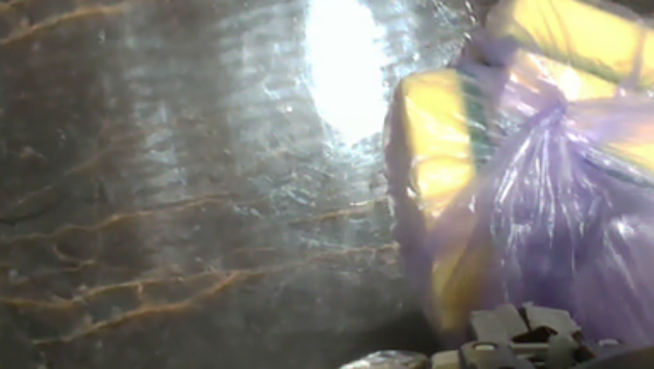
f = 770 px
The distance from the camera to the spot at (x=653, y=178) is 25.9 cm.
Between the spot at (x=637, y=122) and the spot at (x=376, y=217), the greater distance from the camera belongs to the spot at (x=376, y=217).
The camera's distance to the spot at (x=583, y=93) comes out to 26.6 cm.
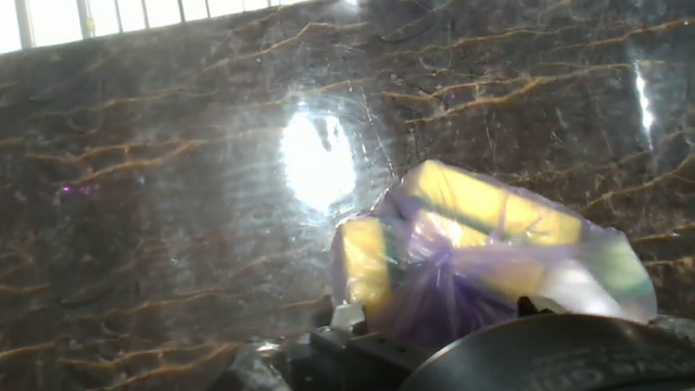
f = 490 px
The distance from the camera to the spot at (x=640, y=266) is 27.8 cm.
Between the spot at (x=162, y=111) and the spot at (x=521, y=259), the greater distance from the camera belongs to the spot at (x=162, y=111).
The camera's distance to the spot at (x=121, y=22) comes out to 36.2 cm.
